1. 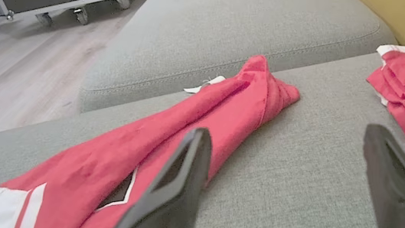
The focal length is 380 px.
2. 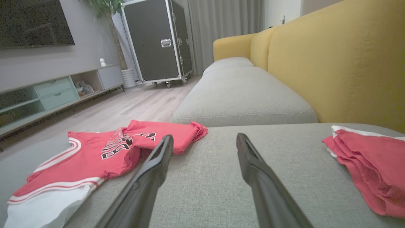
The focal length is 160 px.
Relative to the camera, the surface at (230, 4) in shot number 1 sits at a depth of 0.777 m.
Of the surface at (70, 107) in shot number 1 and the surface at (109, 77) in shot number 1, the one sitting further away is the surface at (70, 107) in shot number 1.
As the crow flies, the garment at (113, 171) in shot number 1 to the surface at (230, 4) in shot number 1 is 0.565 m.
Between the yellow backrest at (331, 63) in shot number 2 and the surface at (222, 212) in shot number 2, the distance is 0.588 m.
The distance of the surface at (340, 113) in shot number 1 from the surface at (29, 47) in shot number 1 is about 2.468 m.
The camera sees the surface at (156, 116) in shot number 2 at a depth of 1.547 m.
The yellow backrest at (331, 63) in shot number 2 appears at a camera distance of 0.494 m.
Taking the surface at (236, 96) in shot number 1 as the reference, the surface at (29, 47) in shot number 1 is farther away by 2.098 m.
